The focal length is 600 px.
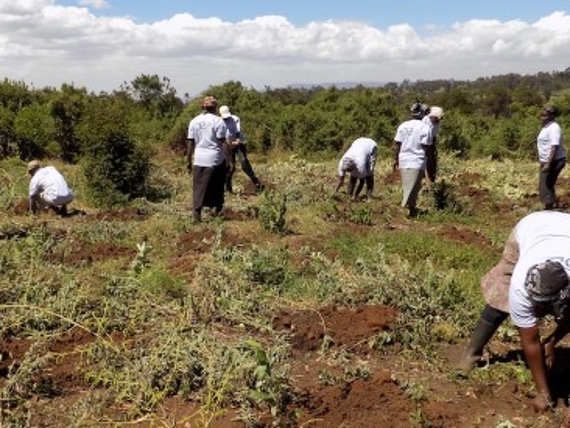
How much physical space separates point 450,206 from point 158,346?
21.7 feet

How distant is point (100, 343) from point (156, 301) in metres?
0.71

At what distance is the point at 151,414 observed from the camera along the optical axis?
3.40 m

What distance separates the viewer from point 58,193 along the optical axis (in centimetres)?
802

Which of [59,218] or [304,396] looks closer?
[304,396]

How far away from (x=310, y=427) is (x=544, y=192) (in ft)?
21.0

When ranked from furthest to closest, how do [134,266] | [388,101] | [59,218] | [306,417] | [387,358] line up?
[388,101] > [59,218] > [134,266] > [387,358] > [306,417]

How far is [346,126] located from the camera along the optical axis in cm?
1974

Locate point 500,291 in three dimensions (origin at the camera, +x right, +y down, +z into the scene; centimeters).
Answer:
(137, 51, 406)

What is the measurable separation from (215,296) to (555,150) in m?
5.59

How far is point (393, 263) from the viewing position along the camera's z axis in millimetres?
6110

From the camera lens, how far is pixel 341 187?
11.8 metres

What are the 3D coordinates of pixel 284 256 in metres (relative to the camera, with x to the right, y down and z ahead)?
(-0.02, 0.44, 6.22)

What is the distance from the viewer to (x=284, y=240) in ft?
22.8

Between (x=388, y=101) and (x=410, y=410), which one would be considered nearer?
(x=410, y=410)

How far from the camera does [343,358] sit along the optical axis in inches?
167

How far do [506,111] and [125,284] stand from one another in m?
35.1

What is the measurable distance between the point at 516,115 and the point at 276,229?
17.9 meters

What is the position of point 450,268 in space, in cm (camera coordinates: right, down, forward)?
(162, 55, 622)

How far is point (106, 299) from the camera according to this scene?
4444 millimetres

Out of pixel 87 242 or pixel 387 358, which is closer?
pixel 387 358

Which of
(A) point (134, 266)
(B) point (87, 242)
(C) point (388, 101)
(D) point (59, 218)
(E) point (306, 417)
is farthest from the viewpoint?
(C) point (388, 101)

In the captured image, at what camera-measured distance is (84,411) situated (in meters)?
3.35
